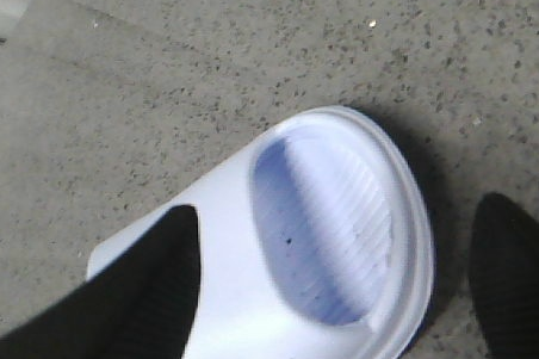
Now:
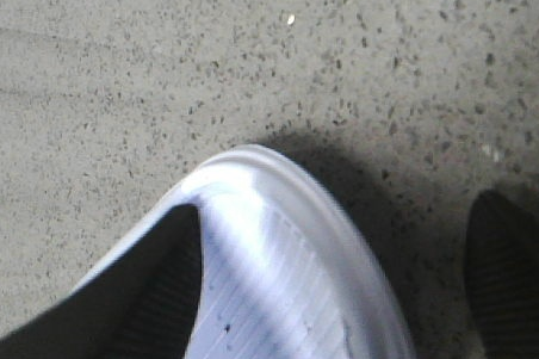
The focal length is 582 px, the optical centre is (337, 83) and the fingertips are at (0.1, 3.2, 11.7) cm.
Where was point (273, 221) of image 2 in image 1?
[344, 158]
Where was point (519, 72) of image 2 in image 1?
[536, 74]
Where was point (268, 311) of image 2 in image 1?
[330, 222]
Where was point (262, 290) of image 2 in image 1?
[325, 209]
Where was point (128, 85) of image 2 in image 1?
[226, 61]
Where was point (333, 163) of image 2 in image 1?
[390, 128]
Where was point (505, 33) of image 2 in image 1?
[530, 48]
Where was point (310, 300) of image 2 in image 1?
[362, 213]
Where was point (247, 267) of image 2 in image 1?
[315, 193]
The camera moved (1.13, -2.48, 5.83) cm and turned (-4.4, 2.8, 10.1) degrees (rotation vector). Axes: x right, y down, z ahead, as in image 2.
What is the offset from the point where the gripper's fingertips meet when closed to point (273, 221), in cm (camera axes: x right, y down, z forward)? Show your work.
Same point in image 1: (344, 158)
Lens distortion: small
Corrected for the turn = (344, 158) rotated by (4.4, -2.8, -10.1) degrees = (325, 113)
Parallax in y = 113 - 221 = -108 px
Pixels from centre = 113 - 83 = 30 px
Depth = (focal length * move down - pixels from centre * move ahead) / parallax = (582 * (-2.48) - 30 * 5.83) / (-108) = (-1443.36 - 174.9) / (-108) = -1618.26 / (-108) = 15.0 cm
Right of the camera = (x - centre x) * depth / focal length = (273 - 337) * 15.0 / 582 = -1.6 cm
Down from the camera = (y - centre y) * depth / focal length = (221 - 83) * 15.0 / 582 = 3.6 cm
Offset = (right, down, depth) - fingertips = (-1.6, 3.6, 15.0) - (0.1, 3.2, 11.7) = (-1.7, 0.4, 3.3) cm
Between the fingers? no
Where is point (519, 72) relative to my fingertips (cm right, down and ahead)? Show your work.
Same point in image 1: (536, 74)
Lens distortion: small
Corrected for the turn = (536, 74) rotated by (4.4, -2.8, -10.1) degrees = (498, -2)
Parallax in y = -2 - 72 = -74 px
Pixels from centre = -2 - 83 = -85 px
Depth = (focal length * move down - pixels from centre * move ahead) / parallax = (582 * (-2.48) - (-85) * 5.83) / (-74) = (-1443.36 - (-495.55)) / (-74) = -947.81 / (-74) = 12.8 cm
Right of the camera = (x - centre x) * depth / focal length = (519 - 337) * 12.8 / 582 = 4.0 cm
Down from the camera = (y - centre y) * depth / focal length = (72 - 83) * 12.8 / 582 = -0.2 cm
Offset = (right, down, depth) - fingertips = (4.0, -0.2, 12.8) - (0.1, 3.2, 11.7) = (3.9, -3.4, 1.1) cm
Between the fingers? no
